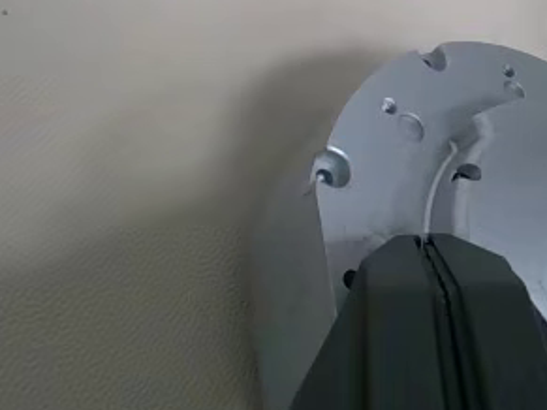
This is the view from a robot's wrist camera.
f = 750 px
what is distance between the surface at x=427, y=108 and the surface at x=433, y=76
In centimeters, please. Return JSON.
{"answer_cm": 0.8}

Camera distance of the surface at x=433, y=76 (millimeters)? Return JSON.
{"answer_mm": 127}

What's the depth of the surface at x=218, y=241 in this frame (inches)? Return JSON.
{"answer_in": 5.4}

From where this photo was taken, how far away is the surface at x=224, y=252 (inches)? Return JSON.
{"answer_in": 5.4}

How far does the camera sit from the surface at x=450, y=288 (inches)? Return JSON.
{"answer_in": 2.9}

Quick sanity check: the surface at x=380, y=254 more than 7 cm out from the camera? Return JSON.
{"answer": true}

